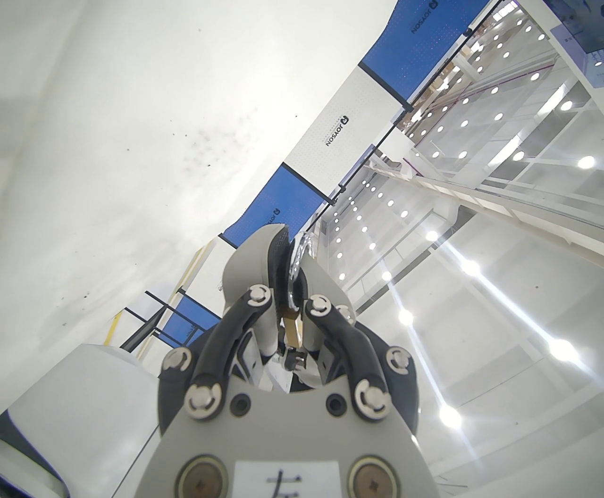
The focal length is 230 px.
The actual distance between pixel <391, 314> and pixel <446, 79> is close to 1110cm.
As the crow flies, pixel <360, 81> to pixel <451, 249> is 791cm.
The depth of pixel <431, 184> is 925cm.
